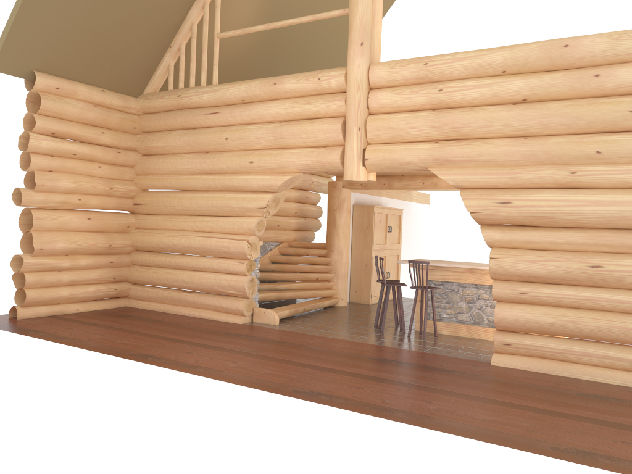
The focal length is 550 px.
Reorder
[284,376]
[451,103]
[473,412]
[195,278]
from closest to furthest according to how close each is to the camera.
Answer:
[473,412] → [284,376] → [451,103] → [195,278]

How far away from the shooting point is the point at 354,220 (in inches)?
532

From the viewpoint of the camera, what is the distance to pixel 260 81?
9890 mm

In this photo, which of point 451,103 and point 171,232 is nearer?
point 451,103

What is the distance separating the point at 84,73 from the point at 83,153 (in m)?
1.52

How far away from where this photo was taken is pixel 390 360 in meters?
7.67

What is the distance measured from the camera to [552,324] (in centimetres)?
727

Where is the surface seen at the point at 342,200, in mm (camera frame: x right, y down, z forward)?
(613, -843, 12786)

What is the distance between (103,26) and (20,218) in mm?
3788

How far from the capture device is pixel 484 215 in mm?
7746

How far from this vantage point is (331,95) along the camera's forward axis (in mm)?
9204

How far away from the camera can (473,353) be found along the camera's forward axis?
8.31 m

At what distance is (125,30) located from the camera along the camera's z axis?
33.6 ft

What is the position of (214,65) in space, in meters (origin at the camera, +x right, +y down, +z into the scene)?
(-1.97, -3.33, 10.65)

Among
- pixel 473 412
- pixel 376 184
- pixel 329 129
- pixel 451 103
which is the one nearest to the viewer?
pixel 473 412

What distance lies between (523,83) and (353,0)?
305cm

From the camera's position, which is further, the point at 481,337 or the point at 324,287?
the point at 324,287

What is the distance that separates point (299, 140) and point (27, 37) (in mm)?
4831

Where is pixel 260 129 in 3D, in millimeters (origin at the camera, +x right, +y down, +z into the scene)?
(-991, -1932, 9818)

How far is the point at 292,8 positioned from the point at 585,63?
7.47 metres

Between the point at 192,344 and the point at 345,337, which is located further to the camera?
the point at 345,337

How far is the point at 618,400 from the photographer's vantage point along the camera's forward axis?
618 cm

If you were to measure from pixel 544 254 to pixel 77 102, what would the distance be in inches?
338
